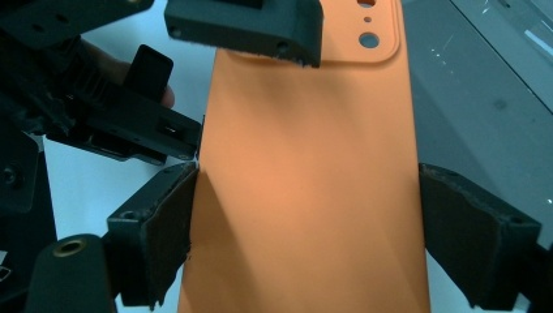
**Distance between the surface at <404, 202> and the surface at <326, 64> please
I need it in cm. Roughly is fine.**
~5 cm.

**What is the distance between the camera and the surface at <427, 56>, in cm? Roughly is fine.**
~22 cm.

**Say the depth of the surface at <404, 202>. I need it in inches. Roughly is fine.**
~3 in.

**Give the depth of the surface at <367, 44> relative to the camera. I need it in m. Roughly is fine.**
~0.09 m.

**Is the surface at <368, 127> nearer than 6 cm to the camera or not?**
No.

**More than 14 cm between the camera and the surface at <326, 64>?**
No.

